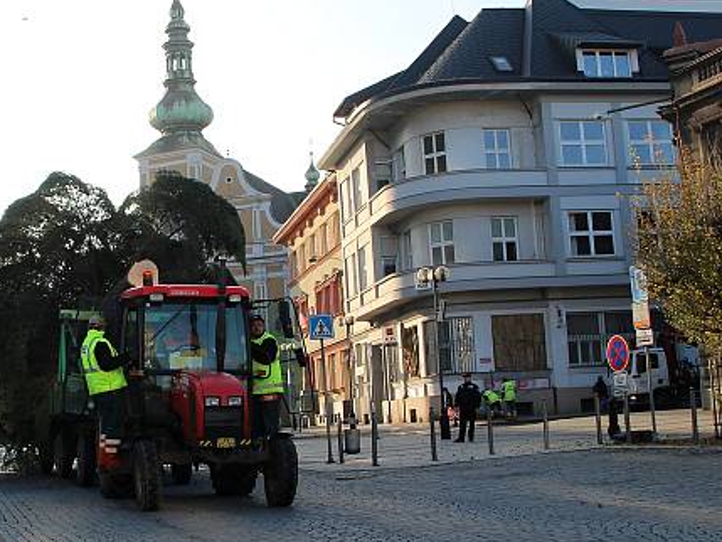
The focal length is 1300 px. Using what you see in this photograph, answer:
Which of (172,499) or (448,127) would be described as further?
(448,127)

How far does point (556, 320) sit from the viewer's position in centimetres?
5066

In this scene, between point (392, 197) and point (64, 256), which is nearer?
point (64, 256)

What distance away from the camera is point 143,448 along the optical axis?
1555cm

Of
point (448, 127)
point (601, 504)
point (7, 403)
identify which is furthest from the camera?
point (448, 127)

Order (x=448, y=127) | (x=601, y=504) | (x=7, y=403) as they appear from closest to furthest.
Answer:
(x=601, y=504) → (x=7, y=403) → (x=448, y=127)

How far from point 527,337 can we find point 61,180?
2735 cm

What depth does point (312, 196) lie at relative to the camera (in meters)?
71.5

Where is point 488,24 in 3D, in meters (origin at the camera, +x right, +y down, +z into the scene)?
(5.30, -10.28, 54.70)

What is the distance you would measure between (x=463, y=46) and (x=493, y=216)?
7.35 m

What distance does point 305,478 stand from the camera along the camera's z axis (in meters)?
22.1

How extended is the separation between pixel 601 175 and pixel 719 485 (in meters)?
35.7

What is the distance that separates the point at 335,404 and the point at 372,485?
47513mm

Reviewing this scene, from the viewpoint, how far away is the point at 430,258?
168 feet

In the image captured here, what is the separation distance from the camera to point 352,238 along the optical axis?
6107cm

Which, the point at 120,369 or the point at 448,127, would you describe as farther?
the point at 448,127

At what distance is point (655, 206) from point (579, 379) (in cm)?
2534

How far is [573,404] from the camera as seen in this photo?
49.9 m

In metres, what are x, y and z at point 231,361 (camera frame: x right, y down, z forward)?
(-1.67, 1.16, 16.70)

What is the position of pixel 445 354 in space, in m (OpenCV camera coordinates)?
(3.26, 3.25, 51.25)

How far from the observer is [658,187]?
26.2m

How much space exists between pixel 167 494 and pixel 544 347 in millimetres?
33389

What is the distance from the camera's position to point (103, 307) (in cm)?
1901
